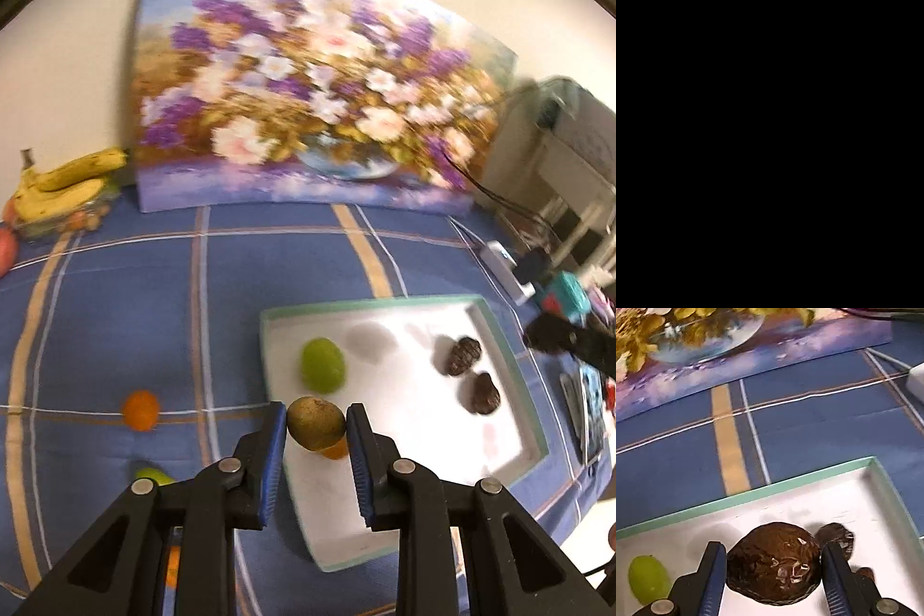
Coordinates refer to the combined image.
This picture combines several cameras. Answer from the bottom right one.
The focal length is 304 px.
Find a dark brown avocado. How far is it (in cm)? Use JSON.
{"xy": [773, 570], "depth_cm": 10.7}
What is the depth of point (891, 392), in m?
0.373
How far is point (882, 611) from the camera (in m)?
0.072
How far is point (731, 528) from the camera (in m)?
0.299
